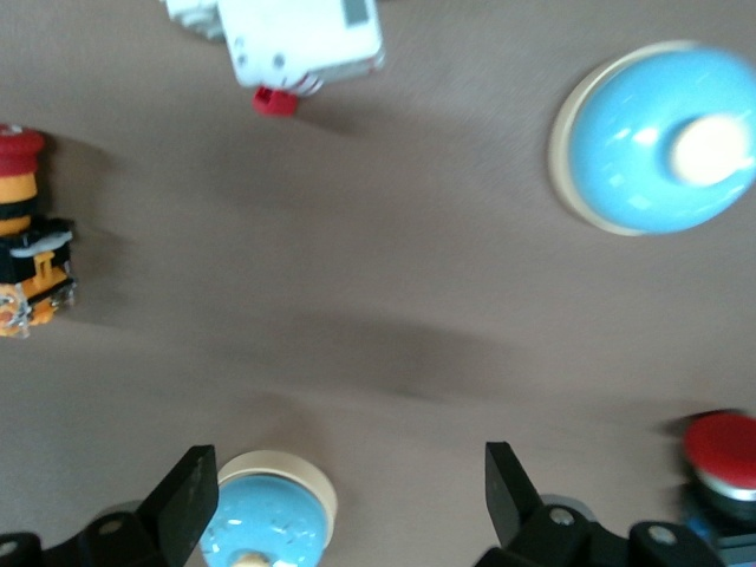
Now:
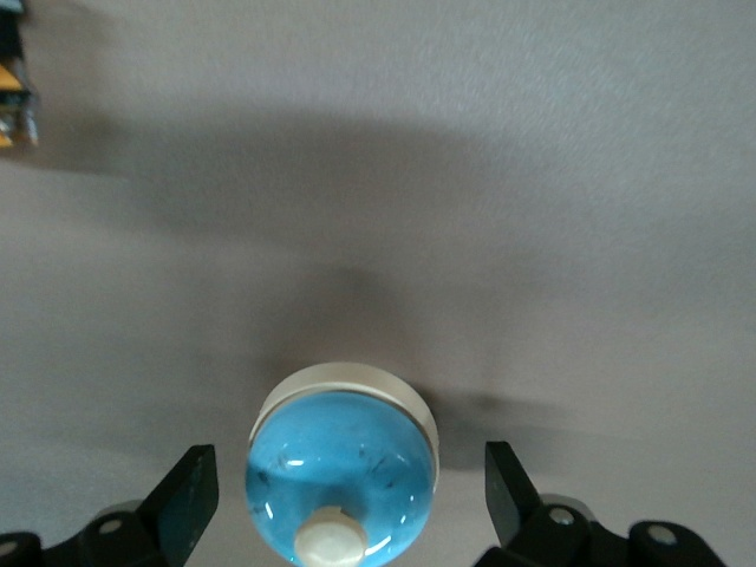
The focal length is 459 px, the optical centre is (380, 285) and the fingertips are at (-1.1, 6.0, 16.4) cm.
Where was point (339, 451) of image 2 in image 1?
[260, 518]
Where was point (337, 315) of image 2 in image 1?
[271, 422]
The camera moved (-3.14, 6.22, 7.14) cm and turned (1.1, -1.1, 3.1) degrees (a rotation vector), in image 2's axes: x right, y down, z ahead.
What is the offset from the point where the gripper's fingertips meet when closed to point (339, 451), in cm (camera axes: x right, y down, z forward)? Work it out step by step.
In image 1: (260, 518)
Lens distortion: small
Corrected for the turn = (260, 518) rotated by (-1.1, 1.1, -3.1) degrees = (281, 534)
Shift in y = 534 − 451 = 83 px
Pixels from centre = 534 − 285 = 249 px
Depth = (focal length × move down − pixels from centre × move ahead) ÷ shift = (459 × 6.22 − 249 × 7.14) ÷ 83 = (2854.98 − 1777.86) ÷ 83 = 1077.12 ÷ 83 = 13.0 cm
Right of the camera = (x − centre x) × depth ÷ focal length = (339 − 380) × 13.0 ÷ 459 = -1.2 cm
Down from the camera = (y − centre y) × depth ÷ focal length = (451 − 285) × 13.0 ÷ 459 = 4.7 cm
Offset = (right, down, depth) − fingertips = (-1.2, 4.7, 13.0) − (-1.1, 6.0, 16.4) = (-0.1, -1.3, -3.4) cm
Between the fingers? maybe
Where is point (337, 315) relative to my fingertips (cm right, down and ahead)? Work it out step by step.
In image 1: (271, 422)
Lens distortion: small
Corrected for the turn = (271, 422) rotated by (-1.1, 1.1, -3.1) degrees = (287, 437)
Shift in y = 437 − 315 = 122 px
Pixels from centre = 437 − 285 = 152 px
Depth = (focal length × move down − pixels from centre × move ahead) ÷ shift = (459 × 6.22 − 152 × 7.14) ÷ 122 = (2854.98 − 1085.28) ÷ 122 = 1769.7 ÷ 122 = 14.5 cm
Right of the camera = (x − centre x) × depth ÷ focal length = (337 − 380) × 14.5 ÷ 459 = -1.4 cm
Down from the camera = (y − centre y) × depth ÷ focal length = (315 − 285) × 14.5 ÷ 459 = 0.9 cm
Offset = (right, down, depth) − fingertips = (-1.4, 0.9, 14.5) − (-1.1, 6.0, 16.4) = (-0.3, -5.1, -1.9) cm
Between the fingers? no
